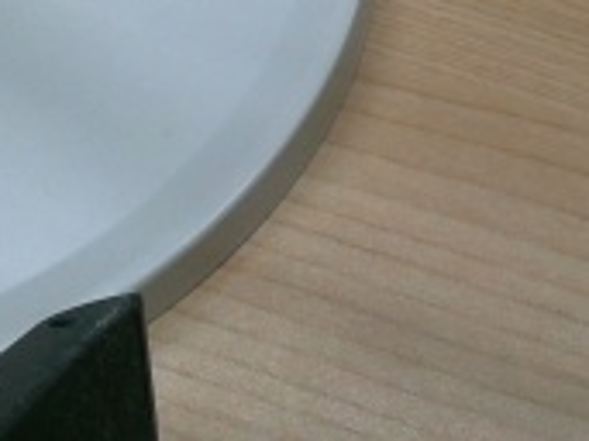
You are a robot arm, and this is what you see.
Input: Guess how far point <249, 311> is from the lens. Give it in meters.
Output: 0.128 m
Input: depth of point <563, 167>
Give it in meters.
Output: 0.133 m
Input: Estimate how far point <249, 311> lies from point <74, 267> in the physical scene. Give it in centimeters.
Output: 2.9 cm
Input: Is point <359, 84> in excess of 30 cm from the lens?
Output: no
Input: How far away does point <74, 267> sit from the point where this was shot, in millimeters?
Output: 126 mm
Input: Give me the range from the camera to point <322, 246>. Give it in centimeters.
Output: 13.2 cm
